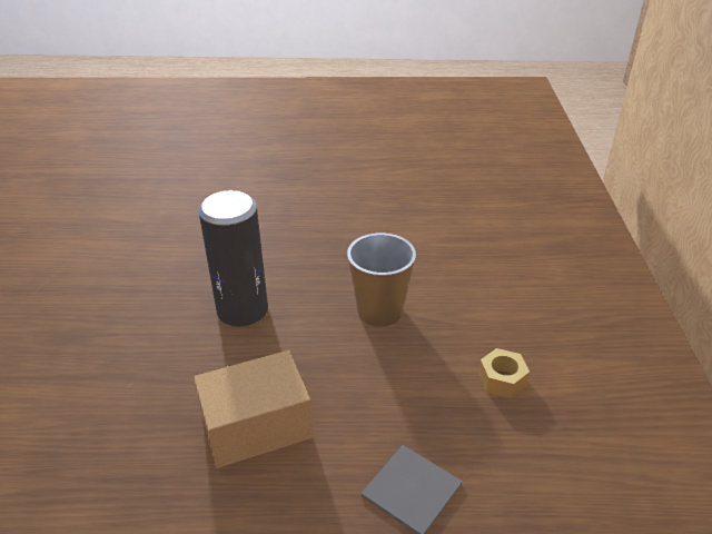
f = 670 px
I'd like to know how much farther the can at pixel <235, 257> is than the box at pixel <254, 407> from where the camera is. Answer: 0.085 metres
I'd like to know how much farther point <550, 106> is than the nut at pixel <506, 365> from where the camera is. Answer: 0.450 metres
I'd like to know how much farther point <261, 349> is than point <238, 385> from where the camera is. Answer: 0.102 metres
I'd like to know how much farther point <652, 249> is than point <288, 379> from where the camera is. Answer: 0.529 metres
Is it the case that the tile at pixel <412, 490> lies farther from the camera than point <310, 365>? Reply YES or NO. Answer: NO
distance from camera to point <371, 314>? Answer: 0.672 metres
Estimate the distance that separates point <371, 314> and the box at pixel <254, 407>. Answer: 0.177 metres
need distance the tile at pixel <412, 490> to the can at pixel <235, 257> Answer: 0.258 metres
